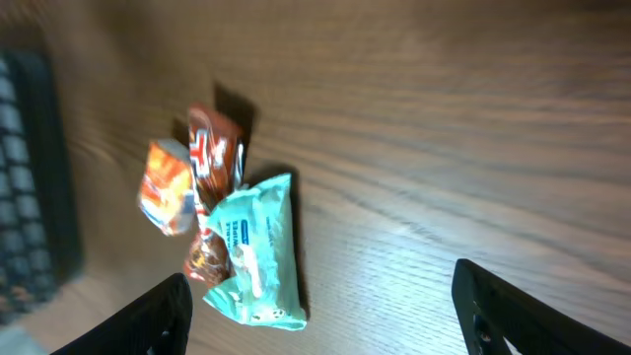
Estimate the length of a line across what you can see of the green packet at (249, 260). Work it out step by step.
True span ~ 10.2 cm
Opposite edges: (242, 190), (257, 325)
Span in pixels = sqrt((257 - 242)**2 + (325 - 190)**2) = 136 px
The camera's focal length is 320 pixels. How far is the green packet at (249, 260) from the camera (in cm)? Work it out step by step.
Distance = focal length * true span / span in pixels = 320 * 10.2 / 136 = 24.0 cm
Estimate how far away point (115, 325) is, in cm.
6.4
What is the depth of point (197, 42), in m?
0.26
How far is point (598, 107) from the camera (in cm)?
14.5
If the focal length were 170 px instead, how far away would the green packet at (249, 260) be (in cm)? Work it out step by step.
Distance = focal length * true span / span in pixels = 170 * 10.2 / 136 = 12.7 cm
